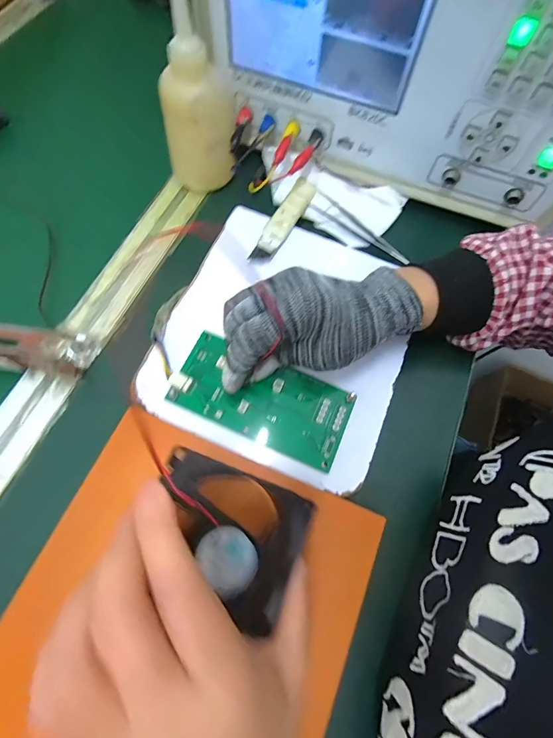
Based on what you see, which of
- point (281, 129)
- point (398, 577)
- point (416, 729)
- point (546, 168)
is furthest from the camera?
point (281, 129)

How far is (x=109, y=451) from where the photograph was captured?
0.914 feet

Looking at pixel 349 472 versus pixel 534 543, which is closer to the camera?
pixel 534 543

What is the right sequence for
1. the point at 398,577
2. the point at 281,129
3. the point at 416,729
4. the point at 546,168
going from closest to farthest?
the point at 416,729
the point at 398,577
the point at 546,168
the point at 281,129

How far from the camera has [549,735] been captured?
14.7 centimetres

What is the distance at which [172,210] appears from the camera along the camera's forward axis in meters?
0.38

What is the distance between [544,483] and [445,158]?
286mm

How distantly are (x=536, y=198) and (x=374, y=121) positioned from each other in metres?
0.16

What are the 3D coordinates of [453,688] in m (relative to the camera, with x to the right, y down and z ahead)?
(0.083, 0.150, 0.175)

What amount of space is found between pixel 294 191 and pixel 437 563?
0.34 meters

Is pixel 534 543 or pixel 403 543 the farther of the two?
pixel 403 543

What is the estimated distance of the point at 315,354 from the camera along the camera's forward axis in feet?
0.82

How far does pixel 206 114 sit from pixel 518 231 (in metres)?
0.27

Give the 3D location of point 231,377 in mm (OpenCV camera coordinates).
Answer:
(-31, 6, 255)

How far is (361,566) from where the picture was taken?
0.24 meters

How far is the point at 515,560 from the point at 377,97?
35.4 cm

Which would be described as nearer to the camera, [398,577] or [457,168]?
[398,577]

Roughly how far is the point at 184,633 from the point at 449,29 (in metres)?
0.39

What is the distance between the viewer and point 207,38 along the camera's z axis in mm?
323

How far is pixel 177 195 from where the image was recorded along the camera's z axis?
38.4 cm

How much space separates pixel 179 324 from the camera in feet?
1.01

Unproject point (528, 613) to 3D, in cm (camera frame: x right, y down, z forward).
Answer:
(11.7, 11.4, 17.4)

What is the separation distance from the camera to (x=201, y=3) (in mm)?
303
